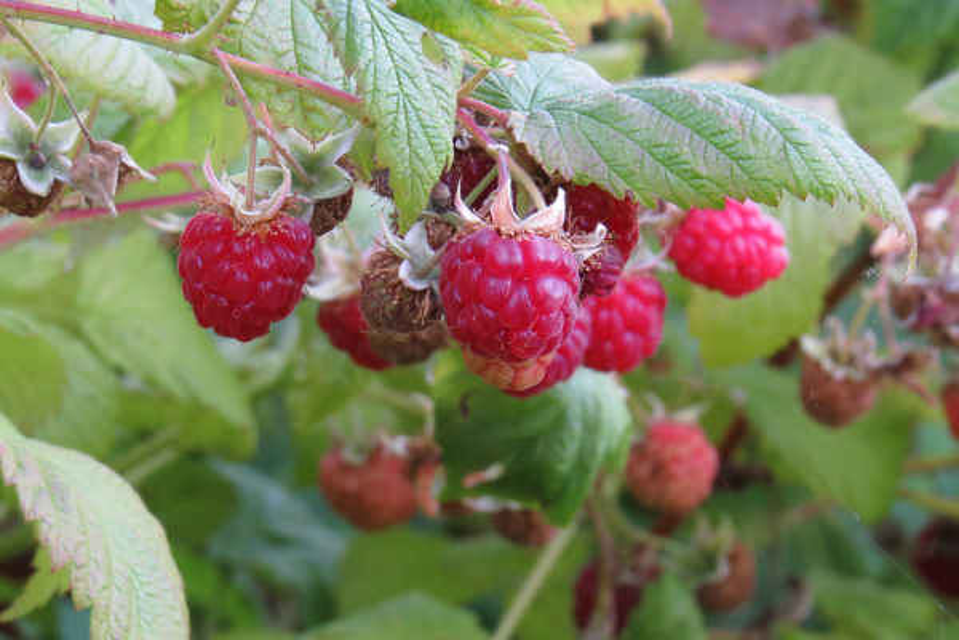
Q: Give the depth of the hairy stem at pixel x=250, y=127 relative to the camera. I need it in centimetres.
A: 20.3 cm
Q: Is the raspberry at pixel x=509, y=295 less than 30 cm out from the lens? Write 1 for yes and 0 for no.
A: 1
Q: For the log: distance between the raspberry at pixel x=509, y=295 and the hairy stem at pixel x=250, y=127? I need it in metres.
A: 0.044 m
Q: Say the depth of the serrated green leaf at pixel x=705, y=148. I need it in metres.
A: 0.204 m
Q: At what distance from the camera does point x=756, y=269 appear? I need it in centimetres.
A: 25.9 cm
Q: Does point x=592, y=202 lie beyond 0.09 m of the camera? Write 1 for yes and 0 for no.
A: 1
